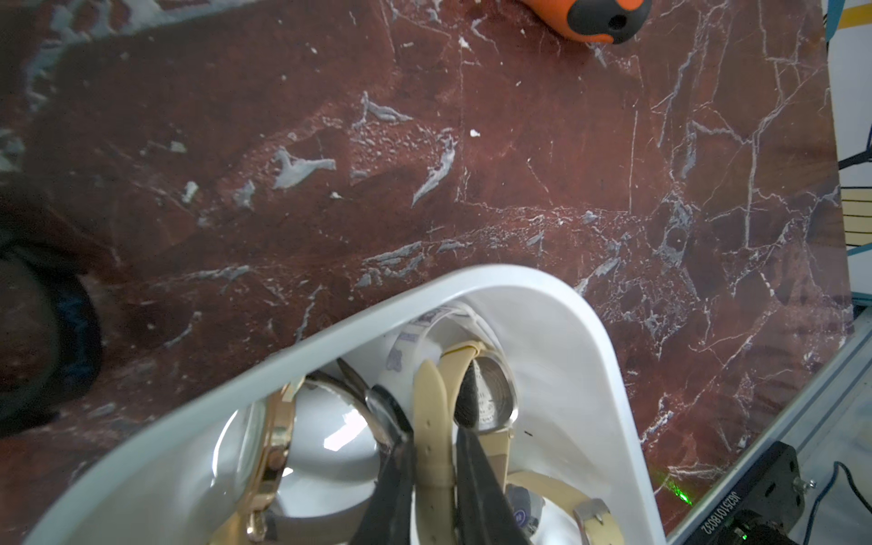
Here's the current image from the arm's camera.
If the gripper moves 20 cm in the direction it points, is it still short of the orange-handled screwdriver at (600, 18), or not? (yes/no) no
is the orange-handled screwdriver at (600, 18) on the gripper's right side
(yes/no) yes
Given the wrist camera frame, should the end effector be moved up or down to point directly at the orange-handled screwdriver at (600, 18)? up
